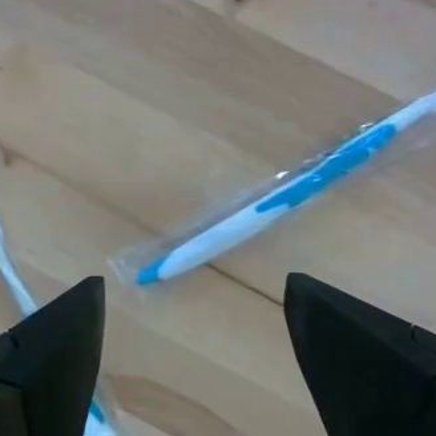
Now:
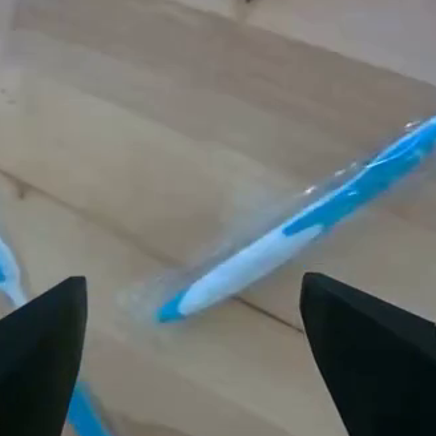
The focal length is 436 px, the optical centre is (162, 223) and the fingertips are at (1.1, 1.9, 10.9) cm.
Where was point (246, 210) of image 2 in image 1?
[223, 188]
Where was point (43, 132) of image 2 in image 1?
[33, 102]
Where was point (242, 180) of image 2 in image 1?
[221, 160]
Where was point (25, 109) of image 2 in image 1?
[17, 78]
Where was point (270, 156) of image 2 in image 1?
[247, 141]
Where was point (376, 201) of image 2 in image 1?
[335, 186]
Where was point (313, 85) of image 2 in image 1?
[288, 82]
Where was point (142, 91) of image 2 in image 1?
[134, 72]
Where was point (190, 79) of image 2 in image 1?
[180, 66]
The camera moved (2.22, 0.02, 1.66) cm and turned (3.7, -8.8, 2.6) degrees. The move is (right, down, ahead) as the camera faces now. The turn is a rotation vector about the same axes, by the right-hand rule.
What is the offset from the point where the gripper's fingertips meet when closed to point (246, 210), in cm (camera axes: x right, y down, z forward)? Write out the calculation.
Match in image 1: (223, 188)
Lens distortion: small
With the camera's turn undone = (223, 188) rotated by (-3.7, 8.8, -2.6) degrees = (292, 211)
Disparity in x = 292 − 246 = 46 px
Pixels from centre = 292 − 162 = 130 px
Depth = (focal length × move right − pixels from centre × move ahead) ÷ disparity = (436 × 2.22 − 130 × 1.66) ÷ 46 = (967.92 − 215.8) ÷ 46 = 752.12 ÷ 46 = 16.4 cm
Right of the camera = (x − centre x) × depth ÷ focal length = (246 − 162) × 16.4 ÷ 436 = 3.2 cm
Down from the camera = (y − centre y) × depth ÷ focal length = (210 − 223) × 16.4 ÷ 436 = -0.5 cm
From the fingertips = (right, down, depth) − fingertips = (3.2, -0.5, 16.4) − (1.1, 1.9, 10.9) = (2.1, -2.4, 5.5) cm
Between the fingers? no
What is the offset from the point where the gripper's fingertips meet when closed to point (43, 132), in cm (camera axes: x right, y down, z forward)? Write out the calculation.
Match in image 1: (33, 102)
Lens distortion: small
With the camera's turn undone = (33, 102) rotated by (-3.7, 8.8, -2.6) degrees = (100, 139)
Disparity in x = 100 − 43 = 57 px
Pixels from centre = 100 − 162 = -62 px
Depth = (focal length × move right − pixels from centre × move ahead) ÷ disparity = (436 × 2.22 − (-62) × 1.66) ÷ 57 = (967.92 − (-102.92)) ÷ 57 = 1070.84 ÷ 57 = 18.8 cm
Right of the camera = (x − centre x) × depth ÷ focal length = (43 − 162) × 18.8 ÷ 436 = -5.1 cm
Down from the camera = (y − centre y) × depth ÷ focal length = (132 − 223) × 18.8 ÷ 436 = -3.9 cm
From the fingertips = (right, down, depth) − fingertips = (-5.1, -3.9, 18.8) − (1.1, 1.9, 10.9) = (-6.2, -5.8, 7.9) cm
Between the fingers? no
